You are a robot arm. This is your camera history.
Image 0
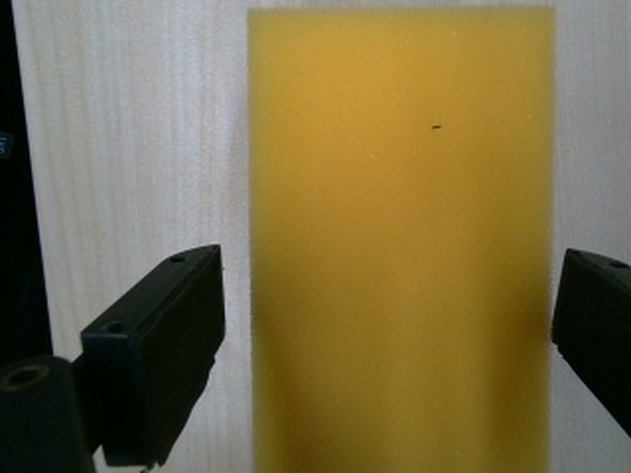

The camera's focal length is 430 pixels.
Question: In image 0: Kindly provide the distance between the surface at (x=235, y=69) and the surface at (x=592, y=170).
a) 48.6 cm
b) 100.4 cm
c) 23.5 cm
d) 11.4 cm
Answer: d)

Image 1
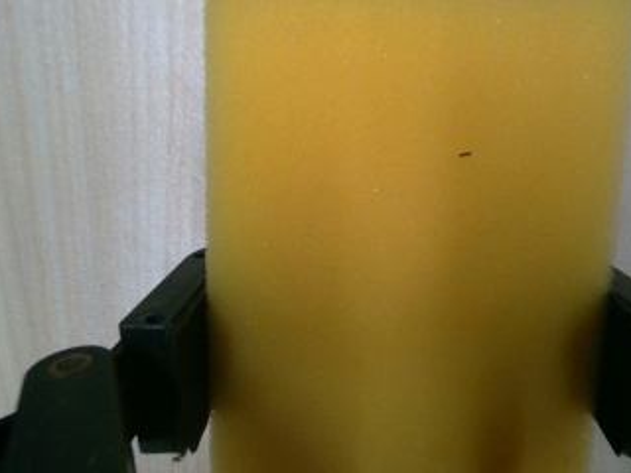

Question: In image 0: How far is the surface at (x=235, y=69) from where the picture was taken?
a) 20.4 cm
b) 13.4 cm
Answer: b)

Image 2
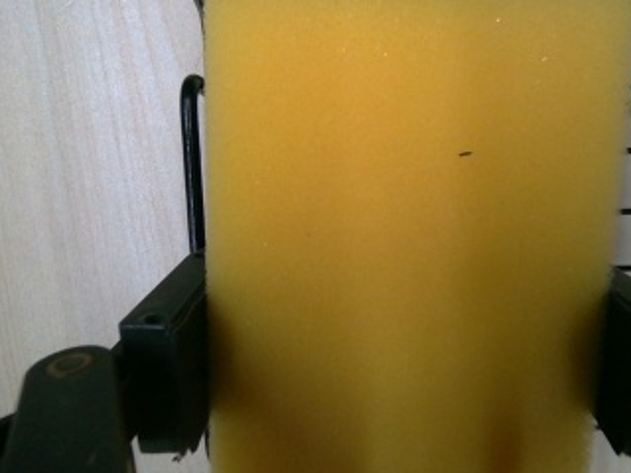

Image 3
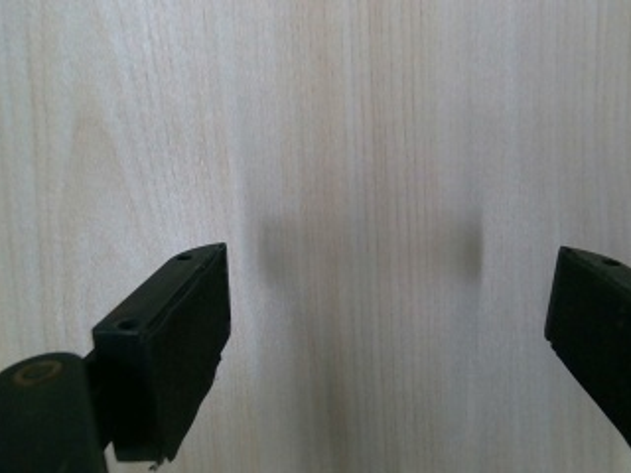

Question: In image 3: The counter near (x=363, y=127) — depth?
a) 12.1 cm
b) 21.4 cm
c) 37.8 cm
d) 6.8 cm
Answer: a)

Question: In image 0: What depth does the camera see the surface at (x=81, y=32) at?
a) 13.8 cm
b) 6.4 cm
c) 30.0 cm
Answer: a)

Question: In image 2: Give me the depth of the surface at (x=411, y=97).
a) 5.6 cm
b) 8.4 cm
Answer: a)

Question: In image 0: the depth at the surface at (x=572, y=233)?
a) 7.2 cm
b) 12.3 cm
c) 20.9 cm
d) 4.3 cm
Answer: b)

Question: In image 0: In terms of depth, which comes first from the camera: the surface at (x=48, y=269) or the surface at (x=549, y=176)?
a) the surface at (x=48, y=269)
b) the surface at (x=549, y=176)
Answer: b)

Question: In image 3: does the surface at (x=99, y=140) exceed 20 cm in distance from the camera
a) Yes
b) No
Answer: b)

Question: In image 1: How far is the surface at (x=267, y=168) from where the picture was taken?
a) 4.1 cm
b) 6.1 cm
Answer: b)

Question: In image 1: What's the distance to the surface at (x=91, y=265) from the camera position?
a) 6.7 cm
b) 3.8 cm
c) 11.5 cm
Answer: c)

